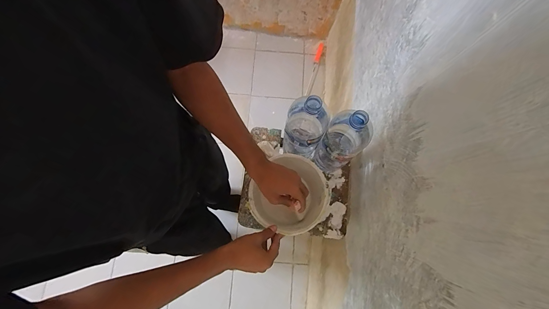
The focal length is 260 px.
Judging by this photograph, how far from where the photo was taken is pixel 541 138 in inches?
9.86

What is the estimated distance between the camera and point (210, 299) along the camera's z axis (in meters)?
1.353

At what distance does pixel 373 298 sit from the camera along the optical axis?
1.932 feet

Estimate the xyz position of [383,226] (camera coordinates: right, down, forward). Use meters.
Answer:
(0.244, 0.161, 0.590)

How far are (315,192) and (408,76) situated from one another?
0.329 metres

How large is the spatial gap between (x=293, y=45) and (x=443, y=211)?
1.519 m

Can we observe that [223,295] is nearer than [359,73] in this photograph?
No

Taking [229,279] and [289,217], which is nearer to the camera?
[289,217]

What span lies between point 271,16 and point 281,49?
8.16 inches

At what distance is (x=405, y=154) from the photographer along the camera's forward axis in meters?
0.529

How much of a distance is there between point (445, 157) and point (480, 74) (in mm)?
125

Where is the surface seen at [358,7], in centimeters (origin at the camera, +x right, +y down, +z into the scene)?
(33.3, -57.9, 103.5)

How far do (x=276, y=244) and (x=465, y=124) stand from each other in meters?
0.397

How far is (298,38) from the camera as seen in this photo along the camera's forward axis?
5.533 feet

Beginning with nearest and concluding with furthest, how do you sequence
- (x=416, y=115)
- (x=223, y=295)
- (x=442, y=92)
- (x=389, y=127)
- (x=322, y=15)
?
(x=442, y=92) → (x=416, y=115) → (x=389, y=127) → (x=223, y=295) → (x=322, y=15)

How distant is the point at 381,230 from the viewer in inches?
23.36

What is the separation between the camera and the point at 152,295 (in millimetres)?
387

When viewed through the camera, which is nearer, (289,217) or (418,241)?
(418,241)

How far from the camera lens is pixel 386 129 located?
2.092 ft

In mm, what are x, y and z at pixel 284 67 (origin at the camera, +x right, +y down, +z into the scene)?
(66, -555, 1675)

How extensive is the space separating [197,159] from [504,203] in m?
0.486

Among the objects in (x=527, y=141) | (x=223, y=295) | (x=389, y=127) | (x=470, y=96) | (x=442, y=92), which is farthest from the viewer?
(x=223, y=295)

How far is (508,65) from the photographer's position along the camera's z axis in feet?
0.976
